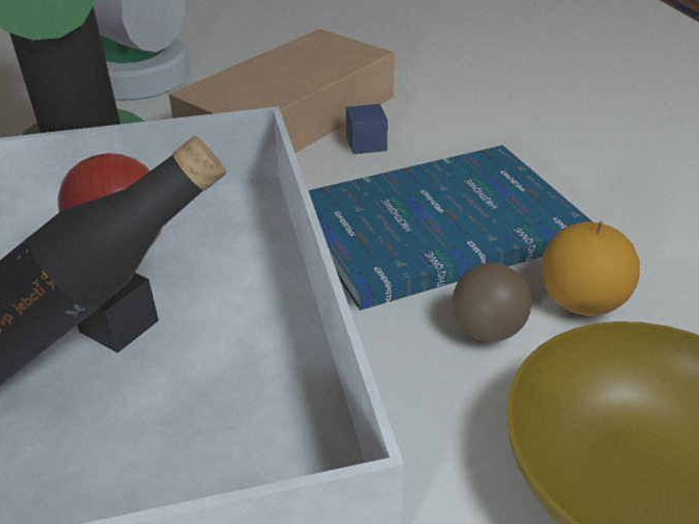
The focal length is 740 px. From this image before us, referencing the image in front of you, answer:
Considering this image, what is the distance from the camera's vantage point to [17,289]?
1.442 feet

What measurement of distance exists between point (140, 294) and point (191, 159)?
0.131m

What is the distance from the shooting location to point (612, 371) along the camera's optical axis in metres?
0.486

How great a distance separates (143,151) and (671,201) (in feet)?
1.590

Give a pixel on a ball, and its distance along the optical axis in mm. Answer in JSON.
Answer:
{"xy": [491, 302], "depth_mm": 502}

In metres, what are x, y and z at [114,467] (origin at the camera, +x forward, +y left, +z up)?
(0.453, 0.142, -0.125)

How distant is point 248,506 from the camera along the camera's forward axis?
0.355 meters

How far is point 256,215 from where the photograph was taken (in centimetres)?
66.1

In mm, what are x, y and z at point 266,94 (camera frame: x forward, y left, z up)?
(740, 82, 168)

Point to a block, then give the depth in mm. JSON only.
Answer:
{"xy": [366, 129], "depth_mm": 738}

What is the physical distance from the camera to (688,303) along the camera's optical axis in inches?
22.36

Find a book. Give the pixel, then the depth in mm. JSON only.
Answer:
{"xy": [437, 223], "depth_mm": 627}

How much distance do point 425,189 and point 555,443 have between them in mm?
284

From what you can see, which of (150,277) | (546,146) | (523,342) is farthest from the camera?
(546,146)

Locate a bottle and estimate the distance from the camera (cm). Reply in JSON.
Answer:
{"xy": [47, 286], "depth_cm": 43.9}

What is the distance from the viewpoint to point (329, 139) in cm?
77.8

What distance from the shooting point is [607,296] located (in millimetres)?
521

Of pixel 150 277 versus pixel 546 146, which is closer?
pixel 150 277

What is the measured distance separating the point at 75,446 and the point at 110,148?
28.6 cm

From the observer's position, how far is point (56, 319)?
0.451 m

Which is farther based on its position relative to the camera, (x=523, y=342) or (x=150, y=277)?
(x=150, y=277)
